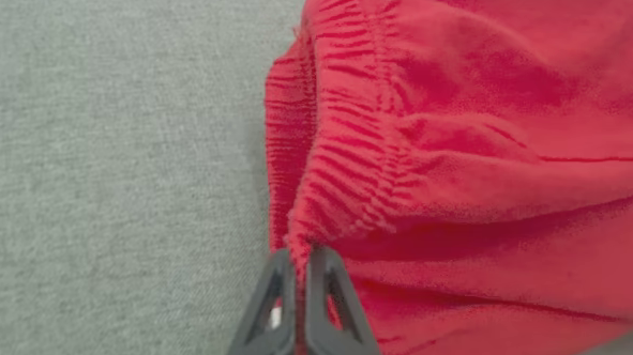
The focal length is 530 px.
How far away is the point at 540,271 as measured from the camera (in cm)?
15.3

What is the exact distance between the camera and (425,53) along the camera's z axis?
0.510 ft

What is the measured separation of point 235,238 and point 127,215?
35 millimetres

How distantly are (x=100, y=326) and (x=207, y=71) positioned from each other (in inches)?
4.59

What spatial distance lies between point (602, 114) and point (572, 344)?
0.254ft

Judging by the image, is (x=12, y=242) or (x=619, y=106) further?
(x=619, y=106)

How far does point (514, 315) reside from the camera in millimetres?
147

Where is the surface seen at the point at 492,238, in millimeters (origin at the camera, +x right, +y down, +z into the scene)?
(51, 18, 152)

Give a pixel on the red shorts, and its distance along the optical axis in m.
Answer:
(573, 163), 0.158 m

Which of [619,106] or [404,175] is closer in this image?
[404,175]

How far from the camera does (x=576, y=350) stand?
0.156 meters

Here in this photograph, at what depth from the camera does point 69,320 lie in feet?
0.449

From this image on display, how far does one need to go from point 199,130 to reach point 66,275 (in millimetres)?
71

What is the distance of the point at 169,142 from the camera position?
18.6 cm

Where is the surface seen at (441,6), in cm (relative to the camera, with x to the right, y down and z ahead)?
(3.7, -5.1, 16.6)

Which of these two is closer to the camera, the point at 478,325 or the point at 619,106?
the point at 478,325

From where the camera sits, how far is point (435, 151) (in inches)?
5.31

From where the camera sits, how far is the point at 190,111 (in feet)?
0.650
